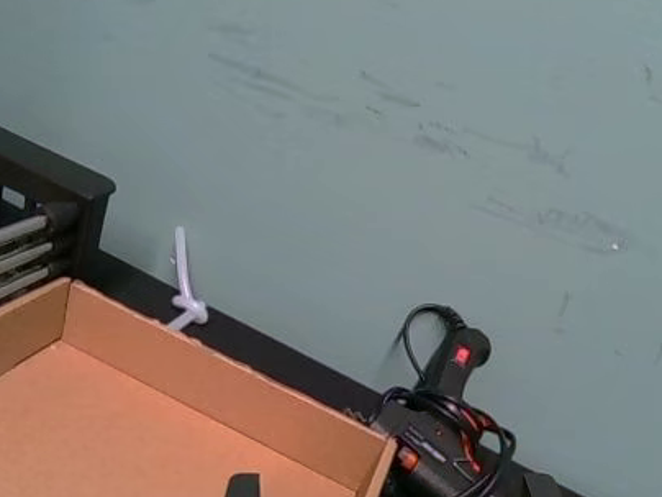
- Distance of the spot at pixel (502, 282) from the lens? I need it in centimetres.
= 39.0
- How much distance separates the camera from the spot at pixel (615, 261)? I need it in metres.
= 0.364
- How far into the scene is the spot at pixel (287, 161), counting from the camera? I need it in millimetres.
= 418
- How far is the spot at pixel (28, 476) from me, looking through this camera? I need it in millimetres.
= 281
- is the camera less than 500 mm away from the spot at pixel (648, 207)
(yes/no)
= Yes
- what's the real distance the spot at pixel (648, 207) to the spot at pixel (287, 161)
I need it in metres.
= 0.217
